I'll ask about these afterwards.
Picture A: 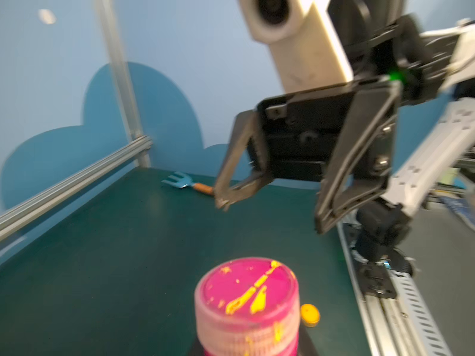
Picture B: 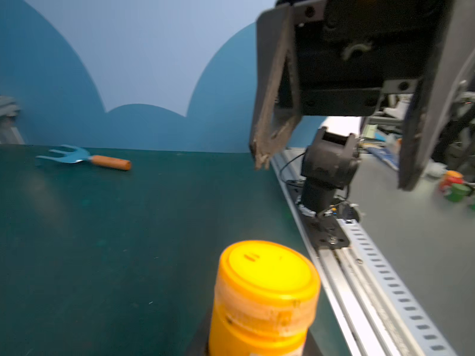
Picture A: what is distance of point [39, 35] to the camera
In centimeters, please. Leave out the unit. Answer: 46.0
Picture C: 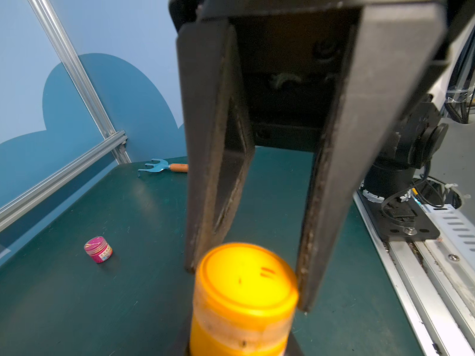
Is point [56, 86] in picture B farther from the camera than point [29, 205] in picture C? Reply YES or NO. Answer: YES.
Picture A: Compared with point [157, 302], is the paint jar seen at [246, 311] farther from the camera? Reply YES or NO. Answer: NO.
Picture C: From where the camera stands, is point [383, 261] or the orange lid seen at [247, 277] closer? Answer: orange lid seen at [247, 277]
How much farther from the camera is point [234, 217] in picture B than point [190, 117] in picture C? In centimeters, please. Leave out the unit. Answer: 30.0
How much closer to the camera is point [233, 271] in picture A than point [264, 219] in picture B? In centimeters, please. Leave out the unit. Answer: 30.3
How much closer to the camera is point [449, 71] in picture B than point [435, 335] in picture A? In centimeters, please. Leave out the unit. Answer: 22.3
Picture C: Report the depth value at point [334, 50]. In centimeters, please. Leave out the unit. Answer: 6.9
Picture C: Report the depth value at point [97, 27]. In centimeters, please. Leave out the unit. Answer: 53.4
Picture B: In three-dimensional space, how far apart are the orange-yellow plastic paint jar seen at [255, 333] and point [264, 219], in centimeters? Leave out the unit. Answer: 32.6
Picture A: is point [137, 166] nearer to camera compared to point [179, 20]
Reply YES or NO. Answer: NO.
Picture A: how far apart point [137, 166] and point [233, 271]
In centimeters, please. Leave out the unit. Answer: 76.2
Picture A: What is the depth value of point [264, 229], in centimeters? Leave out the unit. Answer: 50.7
